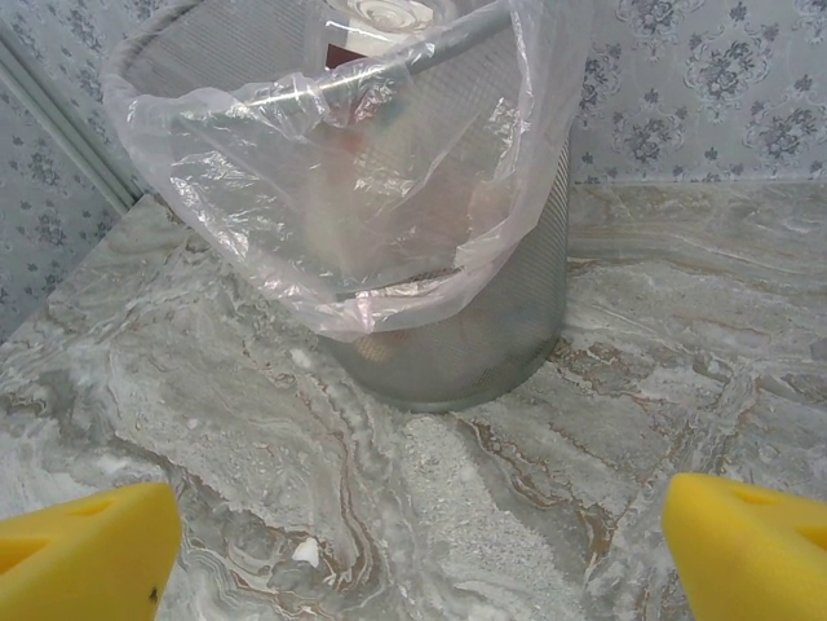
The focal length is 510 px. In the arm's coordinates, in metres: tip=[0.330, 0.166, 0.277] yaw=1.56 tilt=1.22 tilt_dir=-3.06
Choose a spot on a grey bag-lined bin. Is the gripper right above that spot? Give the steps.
Grey bag-lined bin: pixel (383, 190)
Where the gripper would land: below the picture
Offset right in the picture ≈ -0.019 m
Offset up in the picture ≈ 0.140 m
Picture right, in the arm's axes = (cos(yaw), sin(yaw)) = (cos(1.56), sin(1.56)) = (0.011, 1.000)
Picture up, in the arm's axes = (-sin(yaw), cos(yaw)) = (-1.000, 0.011)
Move = offset right × picture right + offset up × picture up = -0.019 × (0.011, 1.000) + 0.140 × (-1.000, 0.011) = (-0.140, -0.017) m
Goal = tip + move = (0.330, 0.166) + (-0.140, -0.017) = (0.190, 0.149) m
Length of the move = √((-0.140)² + (-0.017)²) = 0.141 m
Lined up (within 0.02 m)? 0.141 ≥ 0.02, so no
